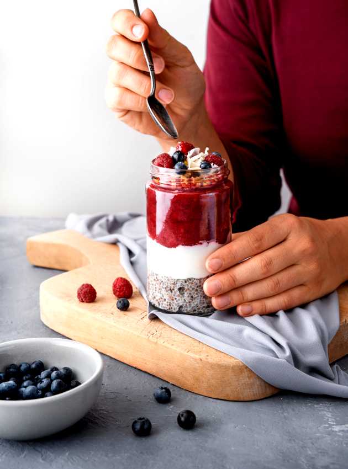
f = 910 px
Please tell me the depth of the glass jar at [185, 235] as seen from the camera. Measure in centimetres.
81.0 cm
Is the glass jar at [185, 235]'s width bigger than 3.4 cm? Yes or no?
yes
